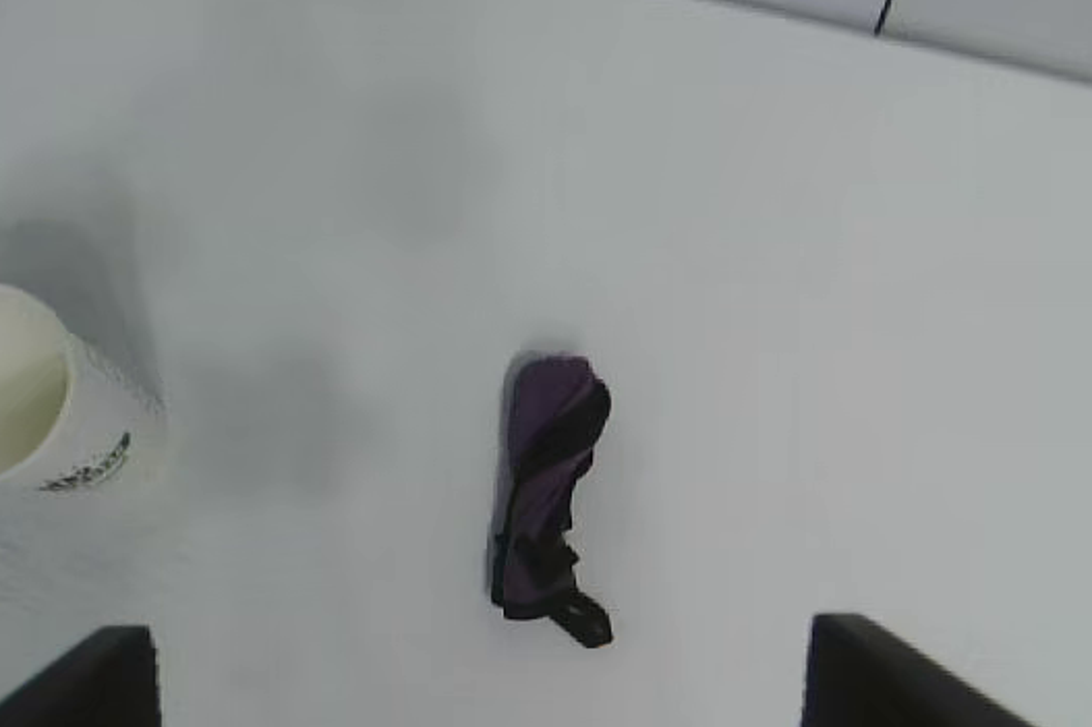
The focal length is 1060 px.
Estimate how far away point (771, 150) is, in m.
0.533
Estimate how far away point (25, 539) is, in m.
0.533
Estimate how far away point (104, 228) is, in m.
0.570
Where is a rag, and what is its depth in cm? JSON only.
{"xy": [541, 496], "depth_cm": 47.3}
